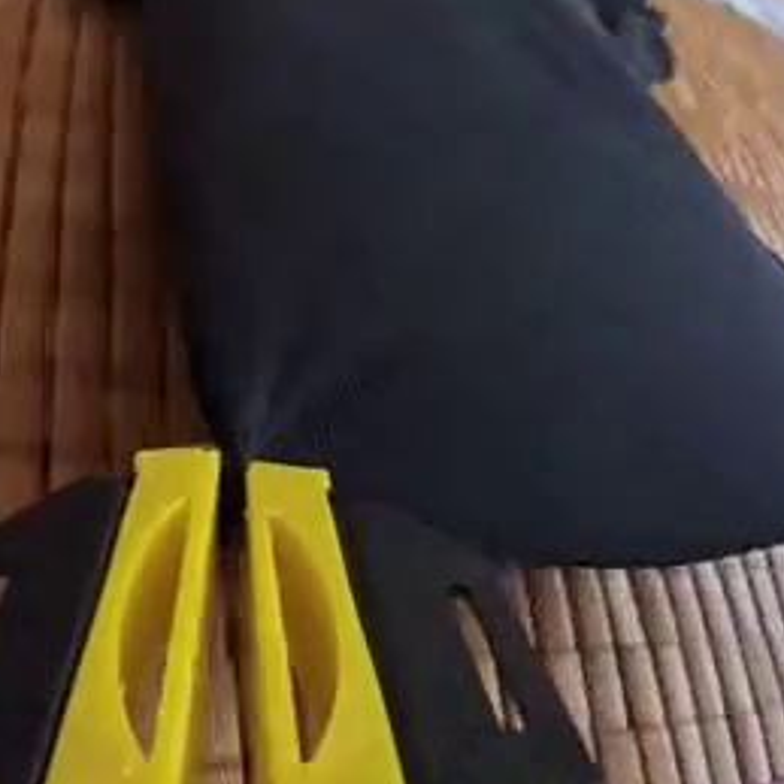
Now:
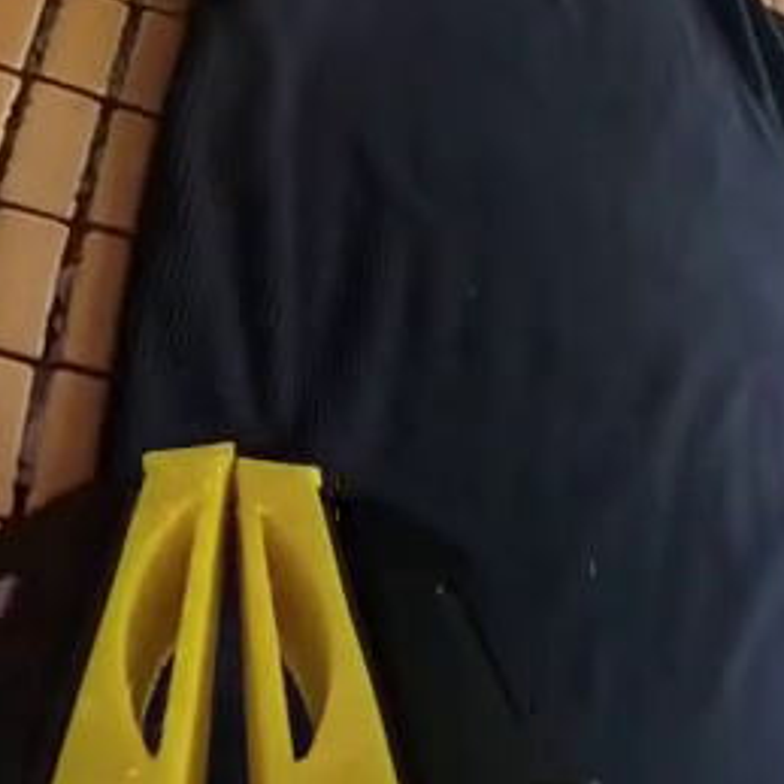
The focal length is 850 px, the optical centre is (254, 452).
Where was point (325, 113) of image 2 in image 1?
[144, 259]
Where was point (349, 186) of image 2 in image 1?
[168, 304]
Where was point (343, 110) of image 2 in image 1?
[157, 254]
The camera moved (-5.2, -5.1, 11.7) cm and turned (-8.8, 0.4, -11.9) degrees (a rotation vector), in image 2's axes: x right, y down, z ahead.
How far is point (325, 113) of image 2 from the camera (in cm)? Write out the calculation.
Same point in image 1: (144, 259)
Lens distortion: too large to triangulate
Depth by eye ≈ 26.4 cm
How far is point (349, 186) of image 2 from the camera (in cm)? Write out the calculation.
Same point in image 1: (168, 304)
Lens distortion: too large to triangulate
Depth by eye ≈ 26.4 cm
